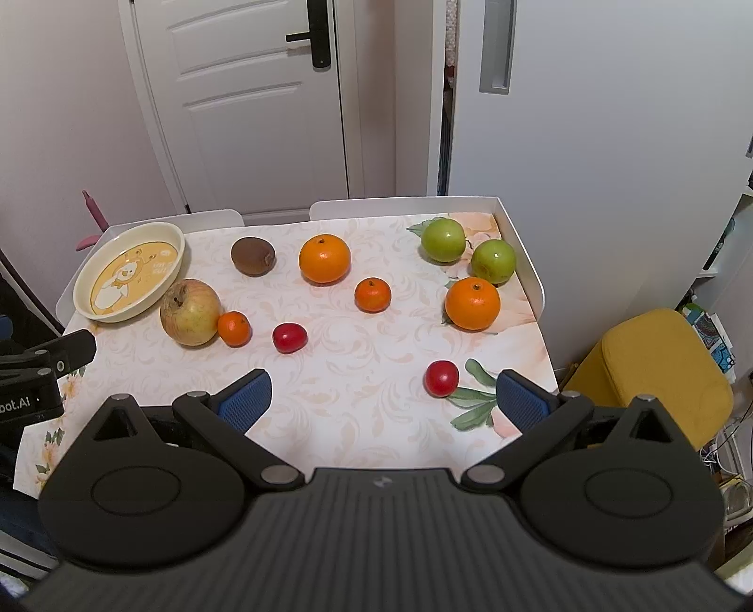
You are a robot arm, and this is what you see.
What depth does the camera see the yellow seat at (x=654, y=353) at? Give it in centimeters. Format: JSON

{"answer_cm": 68.5}

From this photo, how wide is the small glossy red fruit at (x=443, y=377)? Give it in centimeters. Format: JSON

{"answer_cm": 3.1}

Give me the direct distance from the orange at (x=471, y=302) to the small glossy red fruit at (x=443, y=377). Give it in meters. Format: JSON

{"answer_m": 0.085}

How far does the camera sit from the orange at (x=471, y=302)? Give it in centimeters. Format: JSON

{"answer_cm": 34.0}

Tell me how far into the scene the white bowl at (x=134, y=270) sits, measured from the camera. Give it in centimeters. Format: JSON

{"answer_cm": 43.9}

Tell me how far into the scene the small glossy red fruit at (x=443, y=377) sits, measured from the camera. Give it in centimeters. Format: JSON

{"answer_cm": 29.6}

